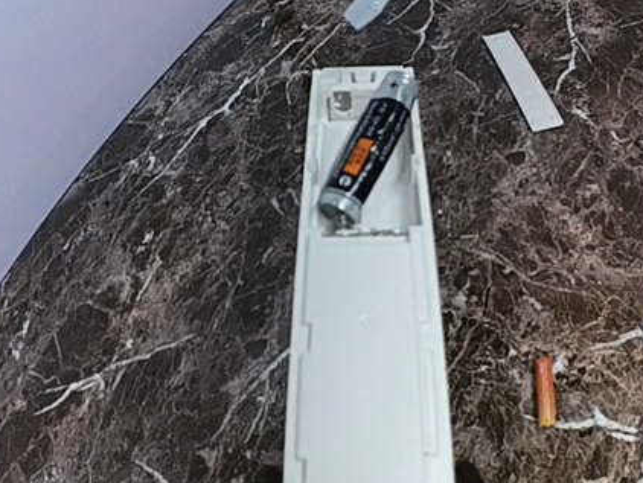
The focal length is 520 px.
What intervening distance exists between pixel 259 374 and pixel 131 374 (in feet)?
0.37

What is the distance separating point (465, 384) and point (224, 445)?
0.535 feet

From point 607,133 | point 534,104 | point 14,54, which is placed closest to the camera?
point 607,133

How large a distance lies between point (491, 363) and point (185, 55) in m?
0.56

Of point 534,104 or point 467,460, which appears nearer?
point 467,460

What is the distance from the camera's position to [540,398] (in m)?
0.28

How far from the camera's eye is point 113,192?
53.0 cm

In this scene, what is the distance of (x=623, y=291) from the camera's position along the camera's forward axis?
0.995ft

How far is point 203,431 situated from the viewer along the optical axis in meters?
0.34

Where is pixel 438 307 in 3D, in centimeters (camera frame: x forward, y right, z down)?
(9.9, 2.2, 1.3)

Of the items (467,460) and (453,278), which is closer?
(467,460)

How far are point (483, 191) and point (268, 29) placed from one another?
38.6 centimetres

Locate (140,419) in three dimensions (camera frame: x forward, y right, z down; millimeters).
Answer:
(361, -136, 133)

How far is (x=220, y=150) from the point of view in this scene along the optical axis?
51.2 cm

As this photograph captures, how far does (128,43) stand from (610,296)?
61.5cm

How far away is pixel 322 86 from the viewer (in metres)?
0.14

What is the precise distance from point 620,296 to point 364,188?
10.40 inches

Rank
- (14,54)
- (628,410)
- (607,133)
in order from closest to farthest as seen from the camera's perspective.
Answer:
(628,410), (607,133), (14,54)

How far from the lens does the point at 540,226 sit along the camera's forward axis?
35.3 centimetres

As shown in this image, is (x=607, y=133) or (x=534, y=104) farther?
(x=534, y=104)

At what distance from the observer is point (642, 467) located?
0.24 meters

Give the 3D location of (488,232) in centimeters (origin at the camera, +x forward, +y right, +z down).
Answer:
(36.4, 12.0, -0.6)

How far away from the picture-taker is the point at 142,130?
0.58 meters
